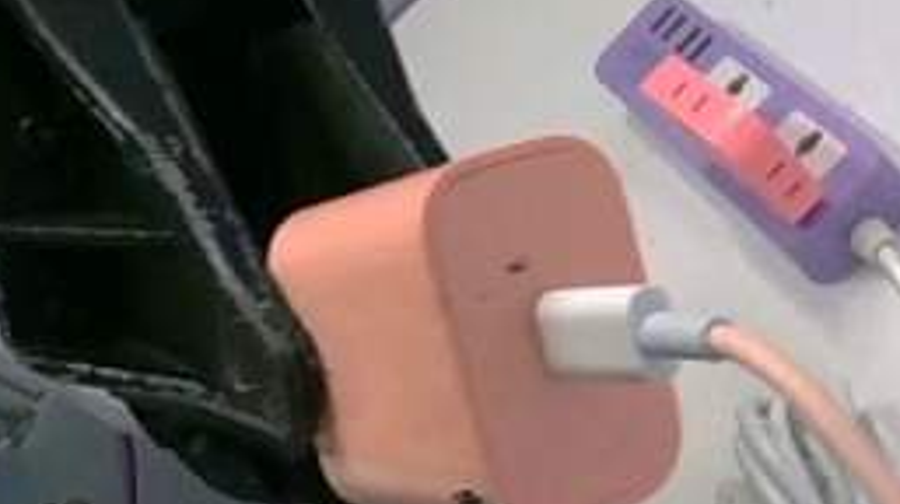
The lilac power strip near (863, 187) less wide than 2 cm? Write 1 for yes and 0 for no.
0
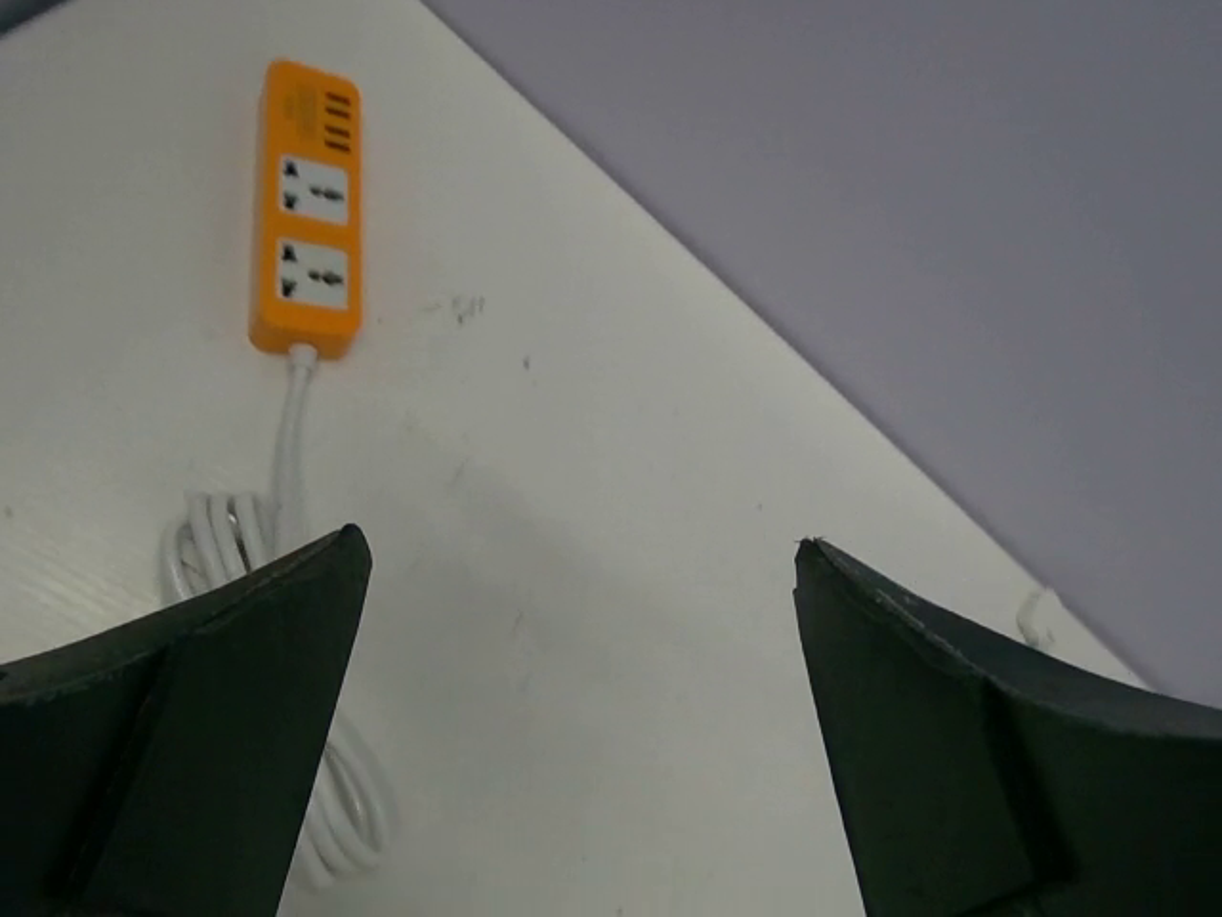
The plug near (308, 201) less wide than 2 cm? Write 1 for yes and 0 for no.
0
